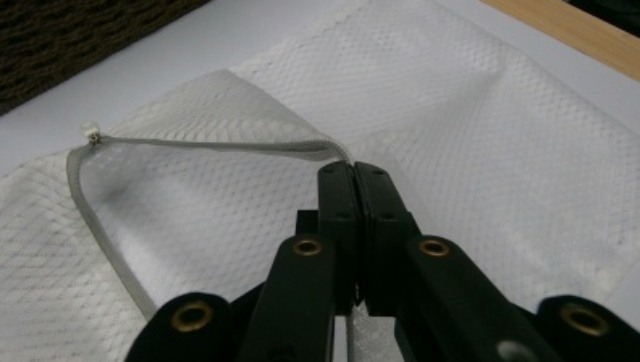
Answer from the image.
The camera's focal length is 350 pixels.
Between the surface at 97,283 and the surface at 538,193, the one that lies farther from the camera is the surface at 538,193.
Between the surface at 154,18 and the surface at 238,147, the one that comes first in depth is the surface at 238,147.
The range from the camera to the surface at 309,194 is 21.5 cm.
Of the two, the surface at 96,328 and the surface at 37,75, the one nearest the camera is the surface at 96,328.
